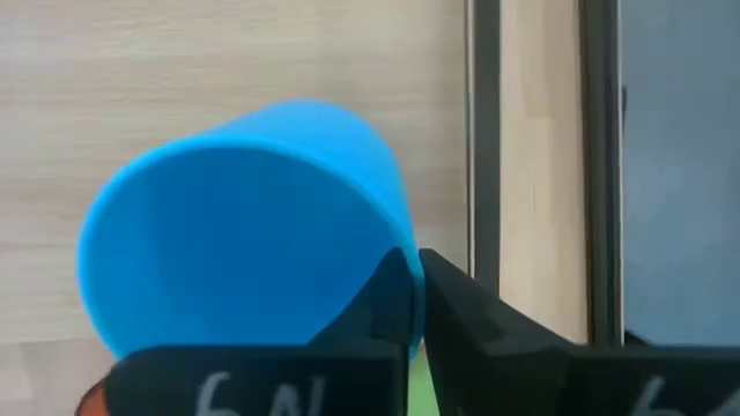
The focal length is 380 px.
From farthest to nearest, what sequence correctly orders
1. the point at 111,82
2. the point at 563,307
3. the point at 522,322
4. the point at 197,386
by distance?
the point at 563,307 → the point at 111,82 → the point at 522,322 → the point at 197,386

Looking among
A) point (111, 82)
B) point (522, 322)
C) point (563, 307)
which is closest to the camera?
point (522, 322)

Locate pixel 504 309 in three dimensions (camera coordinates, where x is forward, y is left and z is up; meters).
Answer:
(0.071, -0.025, -0.019)

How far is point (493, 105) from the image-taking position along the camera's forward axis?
1.085ft

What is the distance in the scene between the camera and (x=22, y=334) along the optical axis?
32.4 centimetres

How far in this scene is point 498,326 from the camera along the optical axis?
0.065 metres

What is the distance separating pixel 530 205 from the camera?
346 mm

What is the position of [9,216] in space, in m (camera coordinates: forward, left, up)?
(0.311, 0.302, -0.007)

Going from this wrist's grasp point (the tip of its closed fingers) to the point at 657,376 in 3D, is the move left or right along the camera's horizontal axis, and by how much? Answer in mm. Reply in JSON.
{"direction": "right", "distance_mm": 17}

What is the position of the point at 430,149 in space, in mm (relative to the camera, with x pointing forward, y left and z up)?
(332, -51, 52)

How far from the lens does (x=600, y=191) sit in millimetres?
339

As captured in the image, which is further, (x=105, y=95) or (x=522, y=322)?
(x=105, y=95)

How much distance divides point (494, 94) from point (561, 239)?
0.150m

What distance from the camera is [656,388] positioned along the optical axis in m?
0.037

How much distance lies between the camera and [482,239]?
34.4 centimetres

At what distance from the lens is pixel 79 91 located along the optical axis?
303mm

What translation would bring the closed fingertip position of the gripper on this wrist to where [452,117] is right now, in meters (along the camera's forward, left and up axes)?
(0.220, -0.060, 0.098)

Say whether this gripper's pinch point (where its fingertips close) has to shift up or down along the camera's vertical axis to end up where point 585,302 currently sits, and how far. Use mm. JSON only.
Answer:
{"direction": "down", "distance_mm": 73}

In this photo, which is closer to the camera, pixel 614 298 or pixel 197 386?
pixel 197 386

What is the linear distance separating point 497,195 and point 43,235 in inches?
15.52

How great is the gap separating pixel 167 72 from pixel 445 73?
0.762 feet

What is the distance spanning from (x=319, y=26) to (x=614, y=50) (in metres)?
0.251

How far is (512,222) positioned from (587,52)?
16.2cm

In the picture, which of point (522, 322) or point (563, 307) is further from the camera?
point (563, 307)

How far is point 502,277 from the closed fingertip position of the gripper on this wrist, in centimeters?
27.3

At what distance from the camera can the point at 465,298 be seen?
0.076 m

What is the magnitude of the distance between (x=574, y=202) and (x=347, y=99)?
0.228 metres
